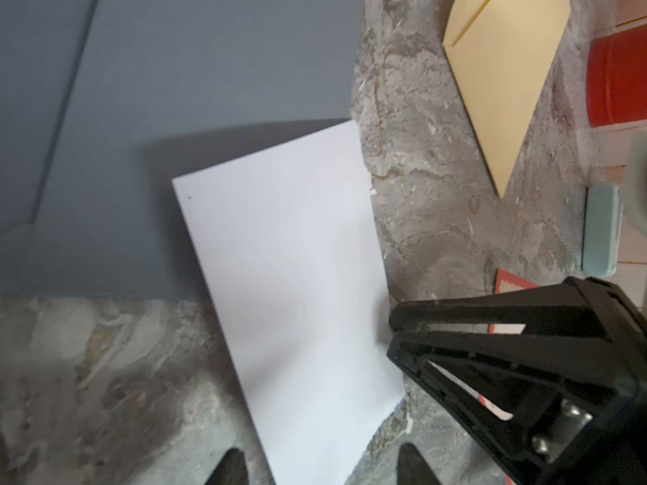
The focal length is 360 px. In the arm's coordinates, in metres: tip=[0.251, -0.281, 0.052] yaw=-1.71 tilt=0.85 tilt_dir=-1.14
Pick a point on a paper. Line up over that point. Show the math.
Paper: pixel (277, 210)
Where the gripper would land: (251, 414)
Gap right in the image: about 0.008 m
Gap up in the image: about 0.064 m
Image right, in the arm's axes = (cos(yaw), sin(yaw)) = (cos(-1.71), sin(-1.71)) = (-0.139, -0.990)
Image up, in the arm's axes = (-sin(yaw), cos(yaw)) = (0.990, -0.139)
Move = gap right * image right + gap up * image up = 0.008 * (-0.139, -0.990) + 0.064 * (0.990, -0.139) = (0.062, -0.017) m
Target = tip + move = (0.251, -0.281) + (0.062, -0.017) = (0.313, -0.298) m
Distance to move = sqrt(0.062^2 + (-0.017)^2) = 0.064 m
Lined up before moving (within 0.02 m)? 0.064 >= 0.02, so no
